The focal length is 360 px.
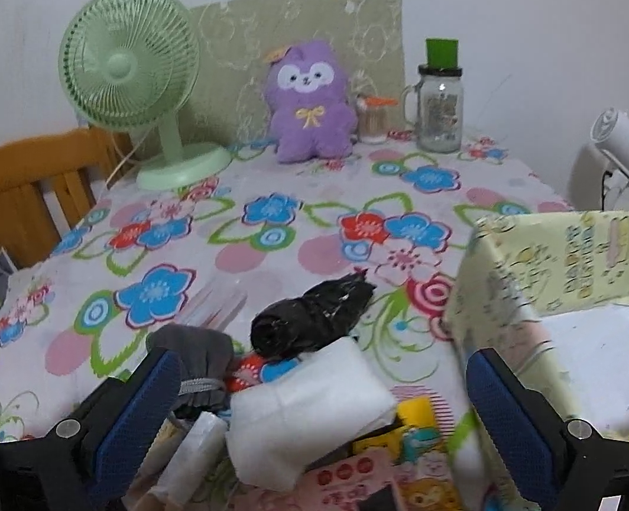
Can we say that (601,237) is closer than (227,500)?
No

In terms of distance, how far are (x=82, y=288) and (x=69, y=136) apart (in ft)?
1.541

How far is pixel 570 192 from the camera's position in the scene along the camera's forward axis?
0.742 meters

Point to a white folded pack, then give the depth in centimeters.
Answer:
(311, 404), 17.4 centimeters

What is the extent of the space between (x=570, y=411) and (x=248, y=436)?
0.147 m

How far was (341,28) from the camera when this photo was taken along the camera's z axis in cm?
56.4

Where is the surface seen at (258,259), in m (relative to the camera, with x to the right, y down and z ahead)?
(-0.056, 0.004, 0.360)

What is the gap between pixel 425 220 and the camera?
39.0 cm

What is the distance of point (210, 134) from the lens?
0.677 metres

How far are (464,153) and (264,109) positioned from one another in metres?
0.376

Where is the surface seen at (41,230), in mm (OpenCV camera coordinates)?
(-706, -61, 747)

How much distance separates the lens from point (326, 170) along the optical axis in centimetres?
52.7

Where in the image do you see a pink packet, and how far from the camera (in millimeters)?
(320, 504), 147 millimeters

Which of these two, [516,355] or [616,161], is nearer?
[516,355]

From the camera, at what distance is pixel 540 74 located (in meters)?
0.585

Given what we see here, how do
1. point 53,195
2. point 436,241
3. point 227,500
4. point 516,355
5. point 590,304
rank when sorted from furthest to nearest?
point 53,195, point 436,241, point 590,304, point 227,500, point 516,355

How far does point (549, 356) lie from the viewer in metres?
0.118

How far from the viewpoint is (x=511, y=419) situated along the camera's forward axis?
0.262ft

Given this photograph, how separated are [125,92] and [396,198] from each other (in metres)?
0.387

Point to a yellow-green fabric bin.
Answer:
(616, 312)
